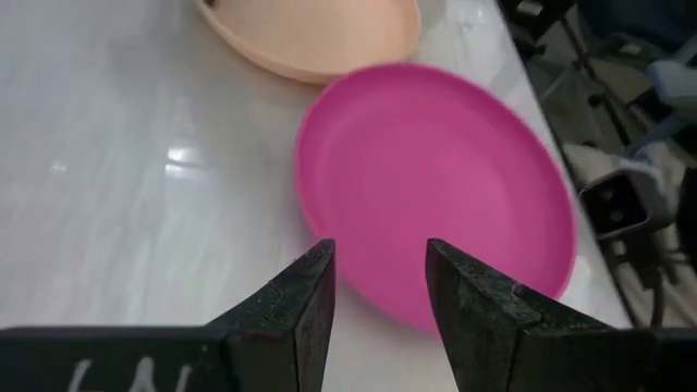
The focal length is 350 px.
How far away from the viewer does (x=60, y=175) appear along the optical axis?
189 mm

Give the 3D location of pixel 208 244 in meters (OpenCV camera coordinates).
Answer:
(-0.080, 0.025, 0.197)

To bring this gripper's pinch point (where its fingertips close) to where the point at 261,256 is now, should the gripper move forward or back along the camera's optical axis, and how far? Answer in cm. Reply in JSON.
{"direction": "forward", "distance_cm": 9.4}

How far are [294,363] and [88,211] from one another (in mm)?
183

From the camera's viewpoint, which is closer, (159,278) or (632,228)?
(159,278)

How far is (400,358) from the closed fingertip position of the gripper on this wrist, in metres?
0.119

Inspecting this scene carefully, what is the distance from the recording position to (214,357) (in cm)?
3.5

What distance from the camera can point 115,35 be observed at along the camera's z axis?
0.239 meters

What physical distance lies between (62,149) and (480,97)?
0.290 m

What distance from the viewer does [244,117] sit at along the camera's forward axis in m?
0.242

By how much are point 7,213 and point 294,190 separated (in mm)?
146

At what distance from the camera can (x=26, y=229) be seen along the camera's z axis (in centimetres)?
17.3

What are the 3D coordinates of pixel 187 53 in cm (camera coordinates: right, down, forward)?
(-11.7, -10.4, 25.0)

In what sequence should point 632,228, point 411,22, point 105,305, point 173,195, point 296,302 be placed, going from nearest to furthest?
1. point 296,302
2. point 105,305
3. point 173,195
4. point 632,228
5. point 411,22

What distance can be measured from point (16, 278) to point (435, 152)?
10.17 inches

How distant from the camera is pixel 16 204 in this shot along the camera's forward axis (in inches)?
6.95

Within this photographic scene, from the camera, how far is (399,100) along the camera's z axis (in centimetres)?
28.3

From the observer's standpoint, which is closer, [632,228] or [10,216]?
[10,216]

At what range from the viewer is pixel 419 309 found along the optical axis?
211 millimetres

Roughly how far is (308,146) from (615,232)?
25.0 cm

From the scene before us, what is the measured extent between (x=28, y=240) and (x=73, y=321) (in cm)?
4.8

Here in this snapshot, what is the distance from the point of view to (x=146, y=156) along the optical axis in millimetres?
208

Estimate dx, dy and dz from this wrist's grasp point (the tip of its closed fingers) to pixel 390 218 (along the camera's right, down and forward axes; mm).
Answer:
(16, -6, 127)

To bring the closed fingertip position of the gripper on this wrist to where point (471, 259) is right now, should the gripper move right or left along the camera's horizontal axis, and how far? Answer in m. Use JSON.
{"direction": "right", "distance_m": 0.020}

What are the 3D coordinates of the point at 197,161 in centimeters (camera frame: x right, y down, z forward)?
(-9.5, -2.3, 21.7)

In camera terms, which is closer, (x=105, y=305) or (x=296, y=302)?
(x=296, y=302)

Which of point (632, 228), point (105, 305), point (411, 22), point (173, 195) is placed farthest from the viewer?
point (411, 22)
